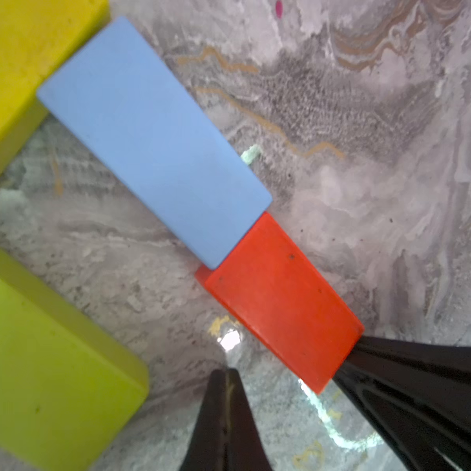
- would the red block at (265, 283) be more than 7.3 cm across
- No.
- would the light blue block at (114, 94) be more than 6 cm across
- No.
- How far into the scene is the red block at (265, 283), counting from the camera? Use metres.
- The depth is 0.083 m.
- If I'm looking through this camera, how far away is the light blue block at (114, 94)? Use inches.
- Maybe 2.6 in.
